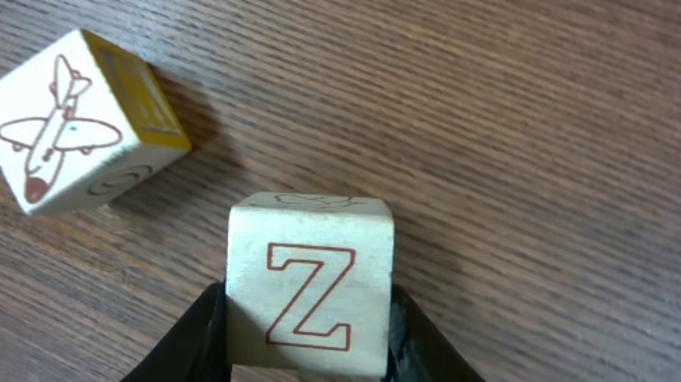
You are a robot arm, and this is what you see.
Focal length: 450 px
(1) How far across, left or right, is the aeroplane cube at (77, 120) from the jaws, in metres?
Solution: Close to 0.048 metres left.
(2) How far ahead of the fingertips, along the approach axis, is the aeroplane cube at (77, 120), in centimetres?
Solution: 1.5 centimetres more.
